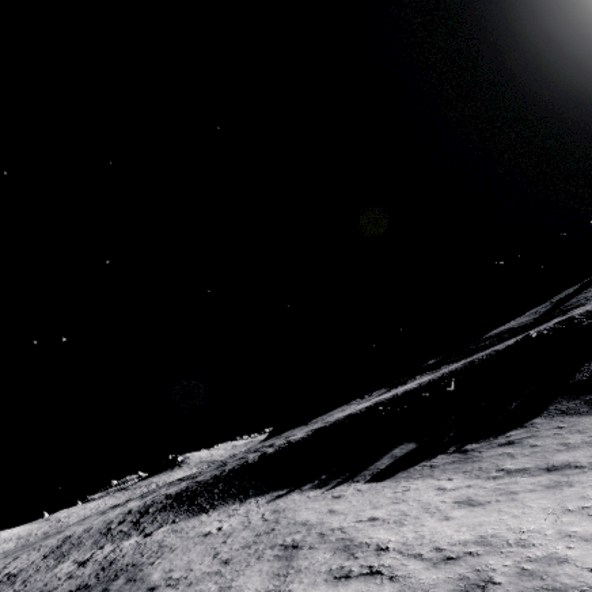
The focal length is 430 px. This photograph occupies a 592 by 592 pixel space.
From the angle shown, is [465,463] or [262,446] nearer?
[465,463]

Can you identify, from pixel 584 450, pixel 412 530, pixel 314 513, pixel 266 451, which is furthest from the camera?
pixel 266 451

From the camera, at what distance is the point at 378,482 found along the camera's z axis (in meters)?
14.1

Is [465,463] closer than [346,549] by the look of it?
No

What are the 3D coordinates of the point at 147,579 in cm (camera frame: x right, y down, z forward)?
(-429, 826, 1253)

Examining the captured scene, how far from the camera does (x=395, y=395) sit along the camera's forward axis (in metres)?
24.6

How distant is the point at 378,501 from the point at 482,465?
291 centimetres

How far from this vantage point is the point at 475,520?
776 centimetres

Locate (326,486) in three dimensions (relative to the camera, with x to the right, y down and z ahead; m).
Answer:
(1.19, 7.42, 16.69)

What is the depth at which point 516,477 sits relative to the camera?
9.57 metres

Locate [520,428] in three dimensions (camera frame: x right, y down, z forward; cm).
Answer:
(673, 402, 1300)

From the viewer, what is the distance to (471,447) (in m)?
13.3

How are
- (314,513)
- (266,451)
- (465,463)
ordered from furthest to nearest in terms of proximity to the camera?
(266,451) → (314,513) → (465,463)

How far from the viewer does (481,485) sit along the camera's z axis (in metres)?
9.86

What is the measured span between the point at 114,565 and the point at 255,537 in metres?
7.96

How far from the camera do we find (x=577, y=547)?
18.2 feet

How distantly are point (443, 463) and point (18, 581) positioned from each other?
2307 centimetres

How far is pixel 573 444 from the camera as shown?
394 inches

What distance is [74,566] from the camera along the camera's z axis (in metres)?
20.5

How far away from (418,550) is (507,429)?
25.2 ft

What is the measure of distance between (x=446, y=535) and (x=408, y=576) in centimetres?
141

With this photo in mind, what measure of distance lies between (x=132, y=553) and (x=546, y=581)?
57.5 ft

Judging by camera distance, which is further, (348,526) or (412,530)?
(348,526)
